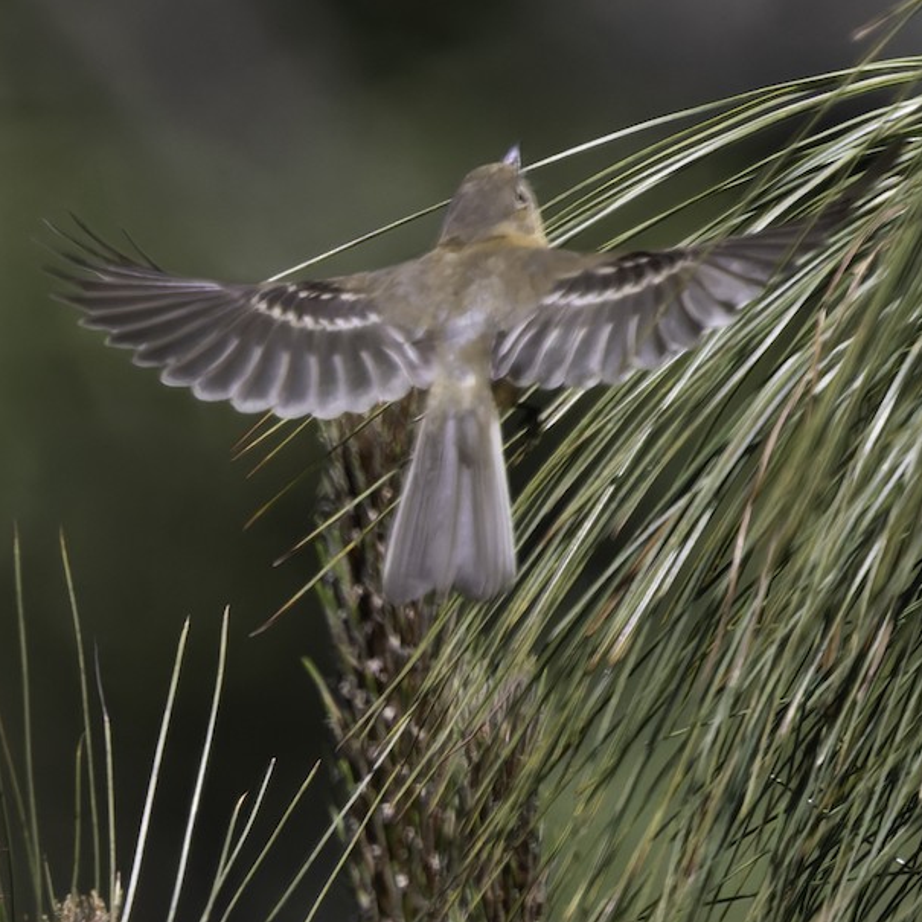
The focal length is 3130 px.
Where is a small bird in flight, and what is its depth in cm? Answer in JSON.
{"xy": [435, 345], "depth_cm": 104.9}
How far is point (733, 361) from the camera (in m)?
0.860
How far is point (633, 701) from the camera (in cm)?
78.8
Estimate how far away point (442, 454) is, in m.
0.999
